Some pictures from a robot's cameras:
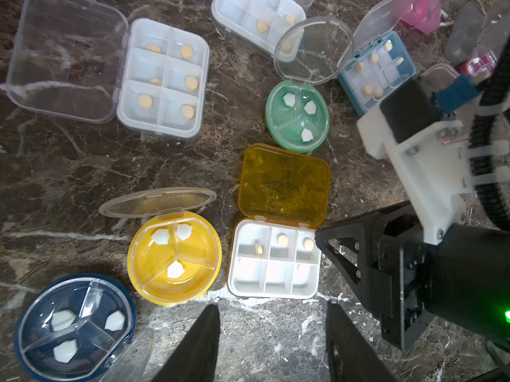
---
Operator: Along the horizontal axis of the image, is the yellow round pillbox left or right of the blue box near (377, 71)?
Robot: left
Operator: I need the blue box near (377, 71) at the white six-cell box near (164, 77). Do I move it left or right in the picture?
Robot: left
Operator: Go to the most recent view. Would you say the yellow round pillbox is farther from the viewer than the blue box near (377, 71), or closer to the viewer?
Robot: closer
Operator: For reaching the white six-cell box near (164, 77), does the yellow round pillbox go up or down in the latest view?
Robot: up
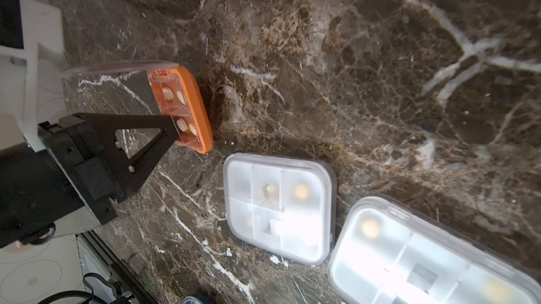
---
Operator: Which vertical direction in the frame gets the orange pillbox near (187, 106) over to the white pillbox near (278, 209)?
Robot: down
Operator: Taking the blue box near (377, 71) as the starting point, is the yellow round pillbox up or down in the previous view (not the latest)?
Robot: down
